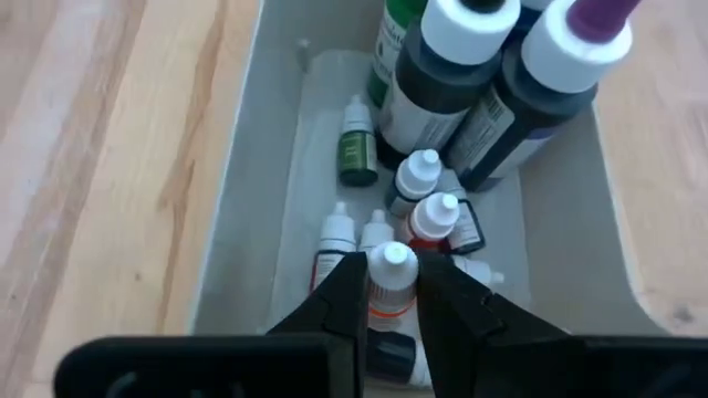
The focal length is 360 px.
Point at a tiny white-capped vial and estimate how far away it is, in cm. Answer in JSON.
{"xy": [392, 255], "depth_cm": 9.3}
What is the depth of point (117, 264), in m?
0.162
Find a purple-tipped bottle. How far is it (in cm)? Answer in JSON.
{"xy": [556, 65], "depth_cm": 10.9}
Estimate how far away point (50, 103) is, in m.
0.186
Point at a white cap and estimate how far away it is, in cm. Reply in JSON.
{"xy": [466, 33], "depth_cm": 11.0}
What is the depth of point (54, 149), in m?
0.178
